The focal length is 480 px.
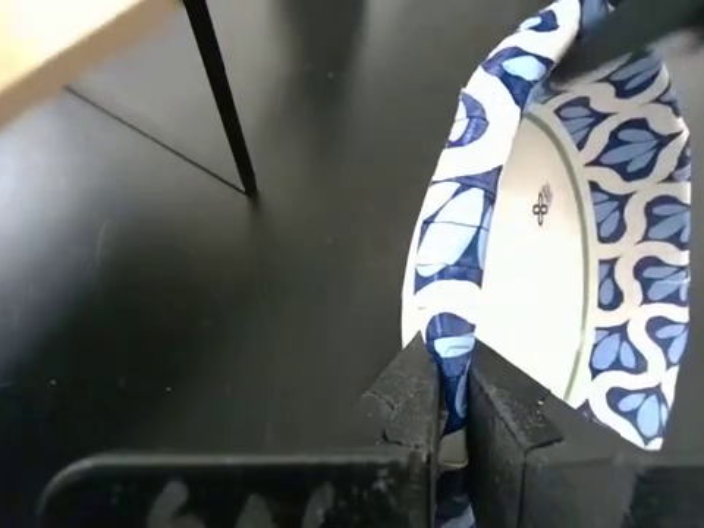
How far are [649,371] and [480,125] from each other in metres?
0.117

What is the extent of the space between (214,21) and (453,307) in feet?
1.357

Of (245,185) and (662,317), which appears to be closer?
(662,317)

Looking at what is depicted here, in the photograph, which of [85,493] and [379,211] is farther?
[379,211]

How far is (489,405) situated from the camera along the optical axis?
70mm

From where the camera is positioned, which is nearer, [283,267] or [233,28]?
[283,267]

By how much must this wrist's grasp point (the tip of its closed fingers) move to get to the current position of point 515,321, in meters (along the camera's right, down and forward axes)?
(0.031, -0.002, 0.039)

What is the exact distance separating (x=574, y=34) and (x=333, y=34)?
34.2 centimetres

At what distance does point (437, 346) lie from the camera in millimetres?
87

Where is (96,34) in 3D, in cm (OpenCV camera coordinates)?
(-9.4, -8.5, 18.6)

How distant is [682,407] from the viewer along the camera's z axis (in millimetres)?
264

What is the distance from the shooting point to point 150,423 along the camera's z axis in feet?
0.857

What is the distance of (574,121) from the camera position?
0.508 ft

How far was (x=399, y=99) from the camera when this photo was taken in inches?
14.94

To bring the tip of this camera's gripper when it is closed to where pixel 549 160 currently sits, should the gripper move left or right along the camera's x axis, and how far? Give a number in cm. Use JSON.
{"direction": "right", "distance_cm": 4.6}

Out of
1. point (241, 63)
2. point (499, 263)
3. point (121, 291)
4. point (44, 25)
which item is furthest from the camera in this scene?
point (241, 63)

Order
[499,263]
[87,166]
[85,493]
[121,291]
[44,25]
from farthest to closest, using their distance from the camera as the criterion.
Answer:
1. [87,166]
2. [121,291]
3. [44,25]
4. [499,263]
5. [85,493]

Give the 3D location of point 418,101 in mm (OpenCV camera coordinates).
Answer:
(54, -130, 378)

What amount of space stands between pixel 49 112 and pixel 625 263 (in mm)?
389

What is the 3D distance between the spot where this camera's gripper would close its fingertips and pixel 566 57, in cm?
8.1

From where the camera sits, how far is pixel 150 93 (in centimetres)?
37.5

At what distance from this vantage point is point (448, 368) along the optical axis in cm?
8.6

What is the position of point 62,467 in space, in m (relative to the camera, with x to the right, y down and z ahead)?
(-0.144, 0.102, 0.251)

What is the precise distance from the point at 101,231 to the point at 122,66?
15.1 centimetres

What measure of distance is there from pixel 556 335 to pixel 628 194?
58 mm

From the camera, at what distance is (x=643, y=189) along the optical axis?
16.1 centimetres

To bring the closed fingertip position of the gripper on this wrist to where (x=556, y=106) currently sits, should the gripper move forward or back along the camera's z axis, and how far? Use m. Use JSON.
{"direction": "forward", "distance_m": 0.044}
